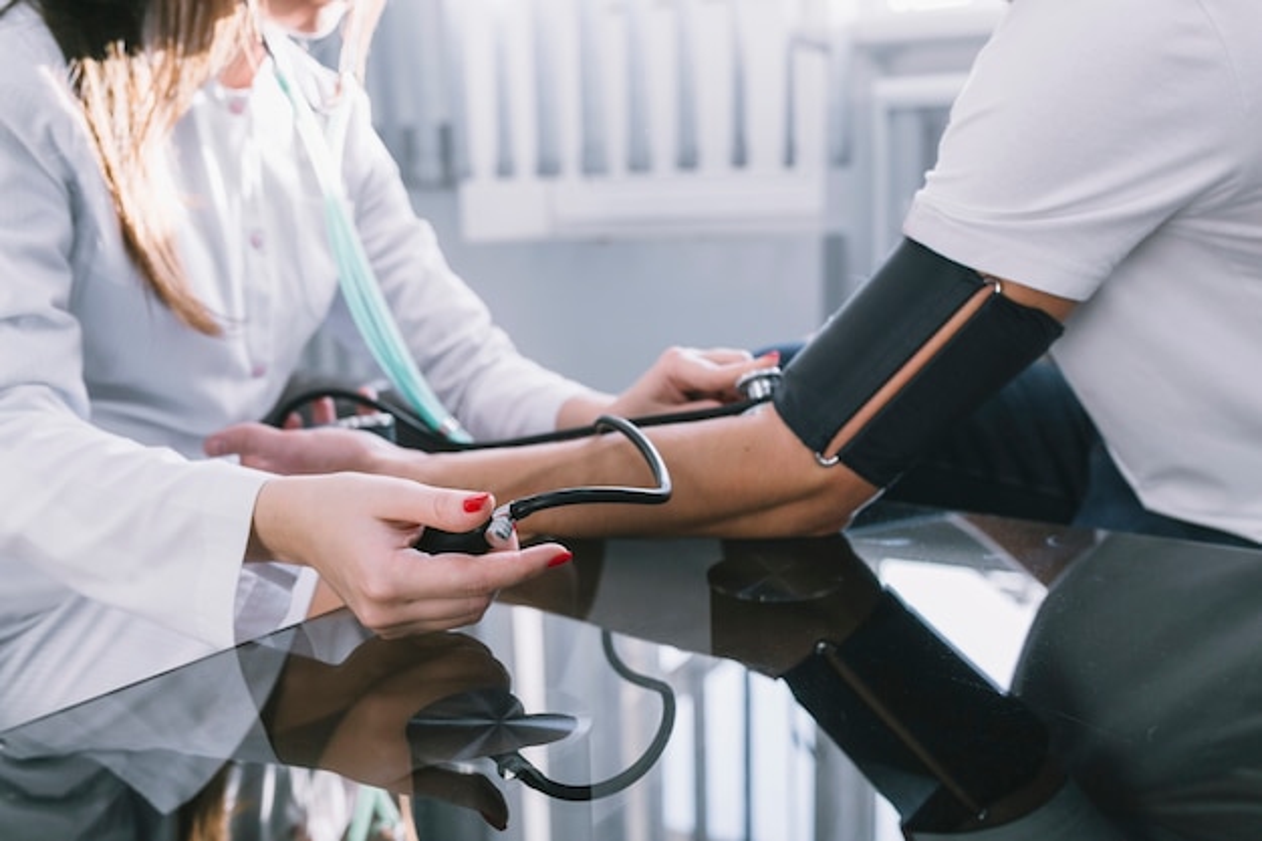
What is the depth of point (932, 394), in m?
0.827
